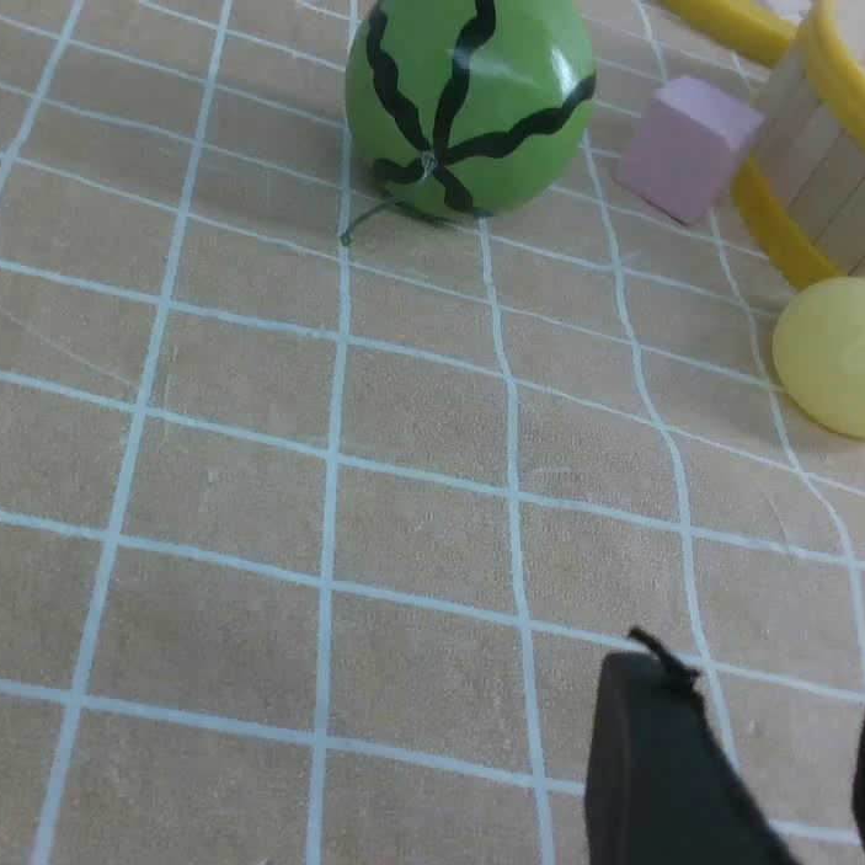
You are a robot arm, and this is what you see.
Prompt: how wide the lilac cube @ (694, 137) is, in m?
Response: 0.039 m

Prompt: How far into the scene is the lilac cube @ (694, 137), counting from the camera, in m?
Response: 0.396 m

